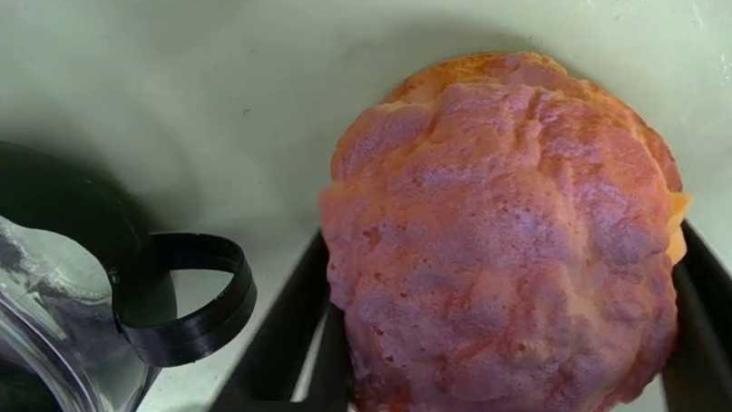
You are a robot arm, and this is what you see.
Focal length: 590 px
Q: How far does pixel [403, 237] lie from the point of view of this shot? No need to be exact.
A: about 9cm
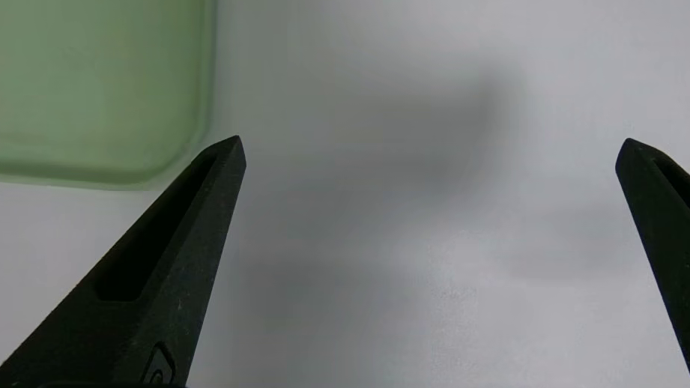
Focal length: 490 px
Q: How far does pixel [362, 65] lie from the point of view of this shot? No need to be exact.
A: about 20cm
